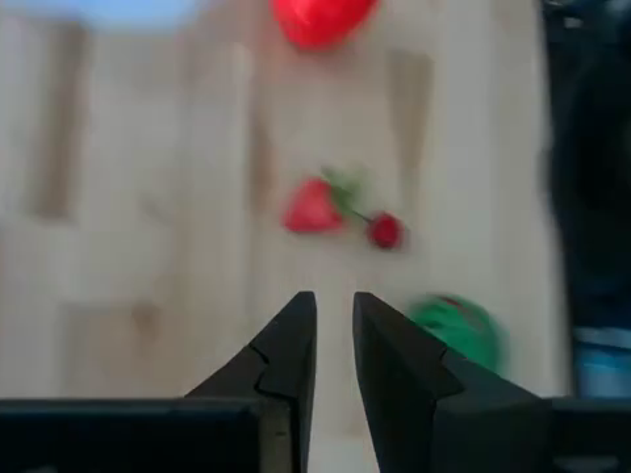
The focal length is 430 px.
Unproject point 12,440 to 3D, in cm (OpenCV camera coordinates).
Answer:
(-2.6, 1.7, 3.5)

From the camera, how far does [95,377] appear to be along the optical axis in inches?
7.84

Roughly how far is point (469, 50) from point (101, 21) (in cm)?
23.7

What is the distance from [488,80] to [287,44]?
149 mm

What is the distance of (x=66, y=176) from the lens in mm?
204

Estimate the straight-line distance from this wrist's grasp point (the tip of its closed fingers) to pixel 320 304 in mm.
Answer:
135

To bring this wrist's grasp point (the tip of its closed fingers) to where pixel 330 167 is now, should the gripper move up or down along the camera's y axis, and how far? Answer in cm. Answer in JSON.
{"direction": "up", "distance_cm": 6.1}

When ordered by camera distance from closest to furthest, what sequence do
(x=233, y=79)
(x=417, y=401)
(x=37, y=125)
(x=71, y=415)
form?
1. (x=71, y=415)
2. (x=417, y=401)
3. (x=37, y=125)
4. (x=233, y=79)

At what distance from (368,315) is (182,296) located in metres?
0.150

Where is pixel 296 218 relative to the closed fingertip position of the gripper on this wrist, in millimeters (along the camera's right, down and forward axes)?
(-17, -30, 121)

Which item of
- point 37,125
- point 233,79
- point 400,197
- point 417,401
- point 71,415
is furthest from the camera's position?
point 400,197

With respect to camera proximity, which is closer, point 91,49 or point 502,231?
point 91,49

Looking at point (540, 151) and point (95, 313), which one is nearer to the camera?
point (95, 313)

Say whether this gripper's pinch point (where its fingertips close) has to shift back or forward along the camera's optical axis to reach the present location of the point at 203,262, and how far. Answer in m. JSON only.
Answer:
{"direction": "forward", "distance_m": 0.113}

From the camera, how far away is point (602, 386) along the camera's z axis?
0.308m

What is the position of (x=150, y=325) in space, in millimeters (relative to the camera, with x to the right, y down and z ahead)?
(-83, 45, 210)

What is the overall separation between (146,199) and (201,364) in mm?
90

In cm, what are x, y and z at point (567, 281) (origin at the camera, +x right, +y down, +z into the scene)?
(18.1, 3.3, 30.9)

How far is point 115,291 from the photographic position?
0.207 metres

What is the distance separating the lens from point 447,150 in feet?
0.938

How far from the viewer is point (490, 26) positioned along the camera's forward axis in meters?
0.313

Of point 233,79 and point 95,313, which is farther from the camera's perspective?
point 233,79

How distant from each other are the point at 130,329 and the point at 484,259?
0.724 ft

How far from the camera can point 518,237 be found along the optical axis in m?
0.299

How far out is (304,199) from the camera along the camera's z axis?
0.743 feet

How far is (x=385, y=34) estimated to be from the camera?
27.9 centimetres

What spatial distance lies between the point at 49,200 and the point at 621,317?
1.264 feet
